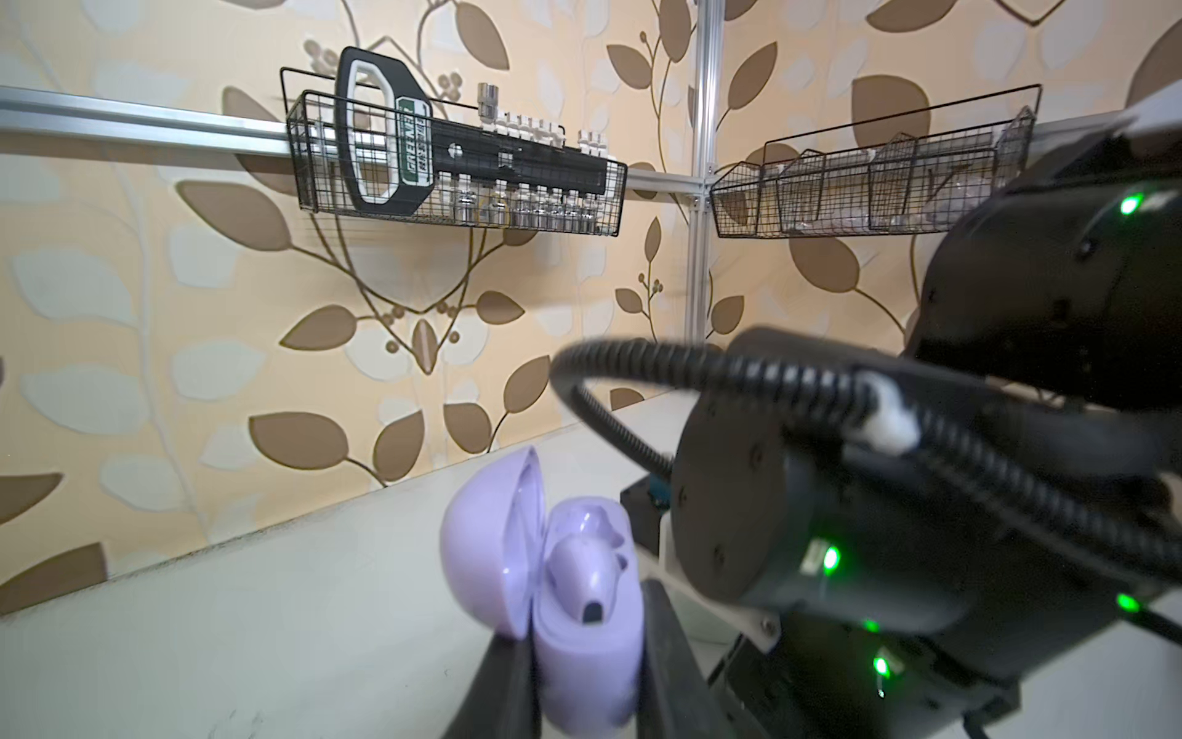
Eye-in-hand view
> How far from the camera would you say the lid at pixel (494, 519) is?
7.8 cm
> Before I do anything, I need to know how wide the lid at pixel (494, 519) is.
2.0 cm
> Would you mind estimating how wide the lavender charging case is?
2.9 cm
